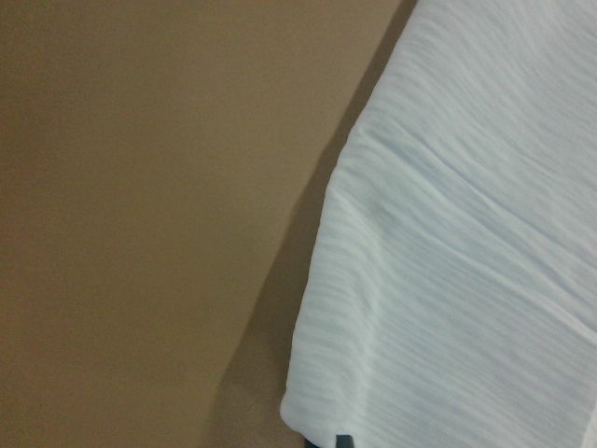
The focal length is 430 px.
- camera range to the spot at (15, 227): 168 mm.
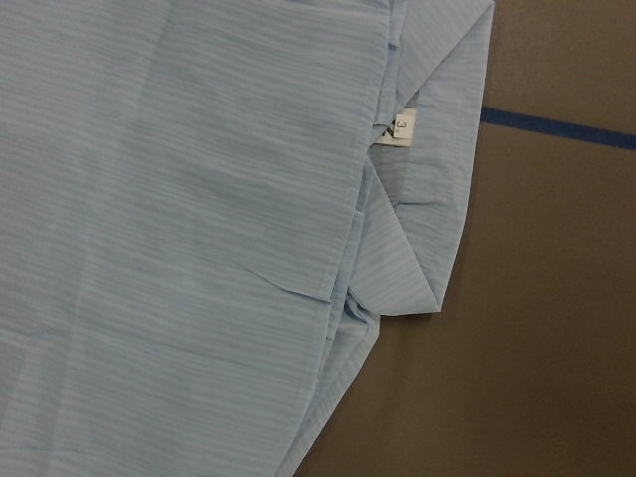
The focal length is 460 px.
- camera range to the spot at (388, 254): 284 mm.
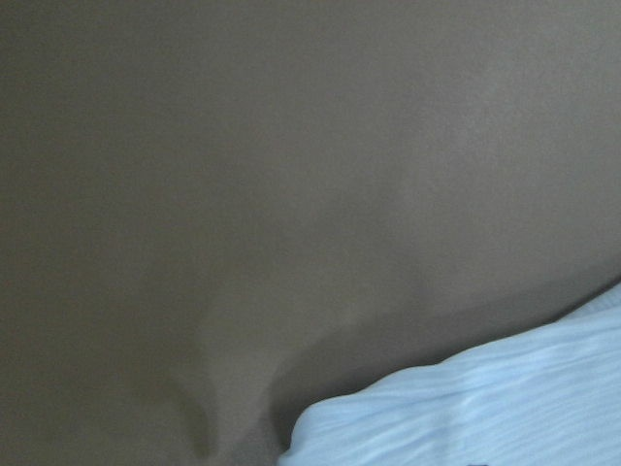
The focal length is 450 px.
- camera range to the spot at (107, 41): 145 mm.
